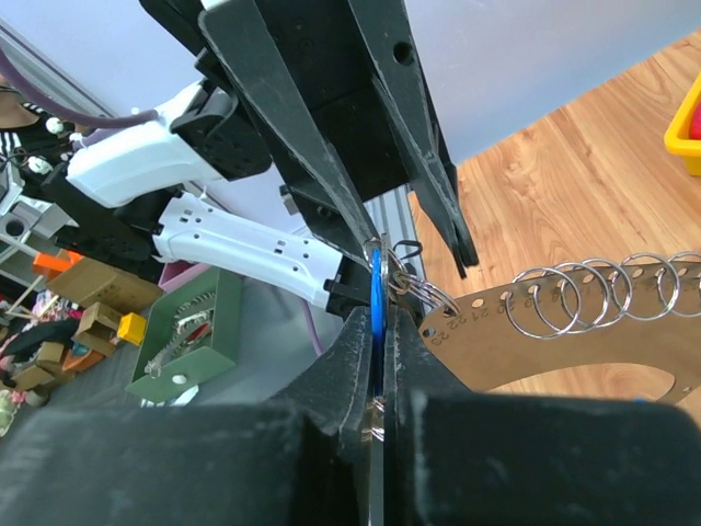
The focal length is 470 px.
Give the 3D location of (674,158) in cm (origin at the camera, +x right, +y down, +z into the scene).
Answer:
(37.1, -12.0, 51.1)

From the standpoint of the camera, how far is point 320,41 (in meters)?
0.184

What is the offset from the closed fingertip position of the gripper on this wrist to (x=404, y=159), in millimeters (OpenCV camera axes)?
(20, -61, 50)

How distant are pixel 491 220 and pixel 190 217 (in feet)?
1.248

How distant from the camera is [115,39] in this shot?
25.41 inches

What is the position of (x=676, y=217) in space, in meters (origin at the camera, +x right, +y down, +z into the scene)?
(0.345, -0.048, 0.473)

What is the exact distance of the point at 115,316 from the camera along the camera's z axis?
9.438 ft

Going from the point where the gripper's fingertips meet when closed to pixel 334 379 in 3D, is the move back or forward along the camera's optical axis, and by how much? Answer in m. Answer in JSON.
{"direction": "back", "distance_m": 0.063}

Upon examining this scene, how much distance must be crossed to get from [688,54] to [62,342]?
3.356 metres

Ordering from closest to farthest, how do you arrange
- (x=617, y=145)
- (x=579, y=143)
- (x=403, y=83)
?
(x=403, y=83)
(x=617, y=145)
(x=579, y=143)

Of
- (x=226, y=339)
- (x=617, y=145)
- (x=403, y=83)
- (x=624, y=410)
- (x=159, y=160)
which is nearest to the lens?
(x=624, y=410)

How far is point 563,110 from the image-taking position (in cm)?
65.8

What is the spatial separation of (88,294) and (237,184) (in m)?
2.481

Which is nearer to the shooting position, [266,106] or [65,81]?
[266,106]

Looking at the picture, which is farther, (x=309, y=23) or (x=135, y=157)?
(x=135, y=157)

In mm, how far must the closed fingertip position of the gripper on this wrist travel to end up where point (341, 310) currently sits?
372

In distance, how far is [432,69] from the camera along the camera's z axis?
672 mm

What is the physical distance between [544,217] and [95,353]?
9.656 feet

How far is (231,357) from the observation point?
0.771 m

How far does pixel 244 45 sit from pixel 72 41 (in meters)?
0.624

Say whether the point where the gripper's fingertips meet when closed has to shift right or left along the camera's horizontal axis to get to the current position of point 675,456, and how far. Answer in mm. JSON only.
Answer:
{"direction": "right", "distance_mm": 18}

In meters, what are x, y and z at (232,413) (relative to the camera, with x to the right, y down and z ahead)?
(-0.008, 0.011, 0.034)

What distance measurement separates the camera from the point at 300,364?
69.0 centimetres

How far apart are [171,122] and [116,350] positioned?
289.9cm

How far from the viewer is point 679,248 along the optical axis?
45.5cm

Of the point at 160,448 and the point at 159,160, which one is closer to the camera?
the point at 160,448

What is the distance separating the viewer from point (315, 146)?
169mm
